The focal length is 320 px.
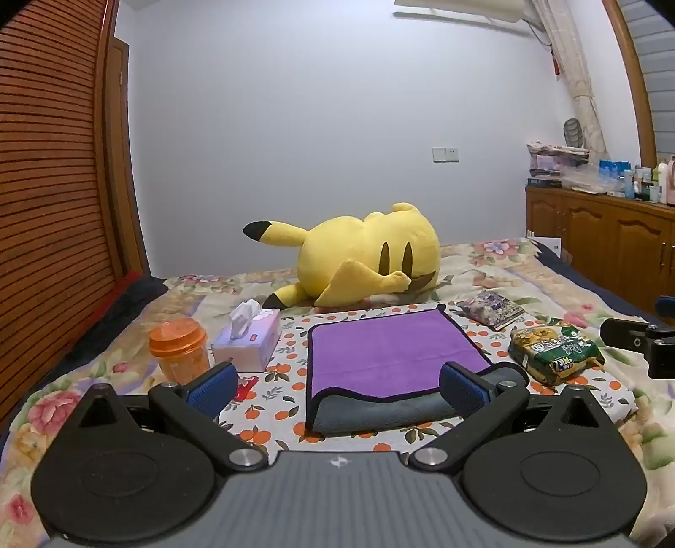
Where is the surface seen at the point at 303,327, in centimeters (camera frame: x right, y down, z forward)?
(-7.9, 7.5, 66.7)

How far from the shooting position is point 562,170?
140.3 cm

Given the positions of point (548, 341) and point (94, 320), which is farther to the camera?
point (94, 320)

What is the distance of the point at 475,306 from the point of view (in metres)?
0.611

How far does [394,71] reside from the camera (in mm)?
1528

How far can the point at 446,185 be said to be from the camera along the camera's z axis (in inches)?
69.50

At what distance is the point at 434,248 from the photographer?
0.785m

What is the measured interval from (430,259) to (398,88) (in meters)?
1.381

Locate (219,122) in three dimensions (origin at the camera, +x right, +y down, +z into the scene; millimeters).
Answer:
(-724, -1007, 1572)

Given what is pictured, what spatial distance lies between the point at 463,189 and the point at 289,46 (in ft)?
4.574

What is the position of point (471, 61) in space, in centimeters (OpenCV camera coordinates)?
(84.6, -149.6, 149.2)

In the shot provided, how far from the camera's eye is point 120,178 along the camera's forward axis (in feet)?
4.795

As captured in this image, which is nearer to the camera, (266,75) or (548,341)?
(548,341)

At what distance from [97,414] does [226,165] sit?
6.157 feet

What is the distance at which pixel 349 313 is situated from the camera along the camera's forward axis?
0.712 m

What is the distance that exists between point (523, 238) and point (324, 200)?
1116 millimetres

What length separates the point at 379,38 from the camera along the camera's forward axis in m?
1.446

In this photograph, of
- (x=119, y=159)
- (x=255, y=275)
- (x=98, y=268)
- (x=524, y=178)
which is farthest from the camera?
(x=524, y=178)

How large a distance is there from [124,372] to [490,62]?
7.930 ft

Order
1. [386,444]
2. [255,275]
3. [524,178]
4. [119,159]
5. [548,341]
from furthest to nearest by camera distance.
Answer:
[524,178] > [119,159] > [255,275] > [548,341] > [386,444]

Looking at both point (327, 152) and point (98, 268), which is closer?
point (98, 268)

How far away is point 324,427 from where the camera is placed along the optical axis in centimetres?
35.1

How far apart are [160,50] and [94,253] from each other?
167.8cm
